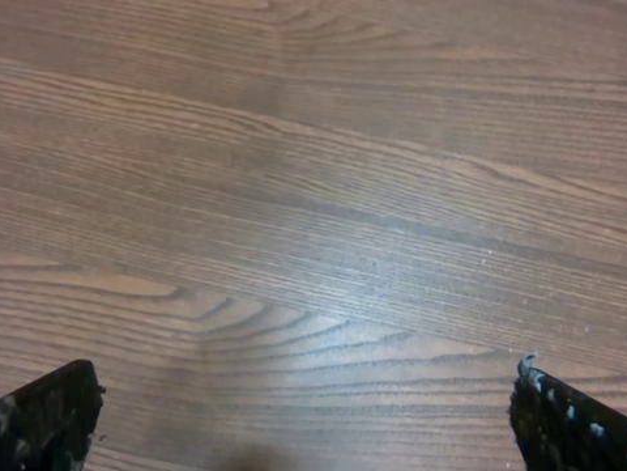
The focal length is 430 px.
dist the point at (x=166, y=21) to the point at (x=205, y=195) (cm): 18
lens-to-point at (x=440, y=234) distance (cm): 36
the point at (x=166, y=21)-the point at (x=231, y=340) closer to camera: point at (x=231, y=340)
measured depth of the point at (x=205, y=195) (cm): 35
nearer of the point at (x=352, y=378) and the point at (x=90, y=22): point at (x=352, y=378)
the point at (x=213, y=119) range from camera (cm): 37
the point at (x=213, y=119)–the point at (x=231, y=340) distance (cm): 19
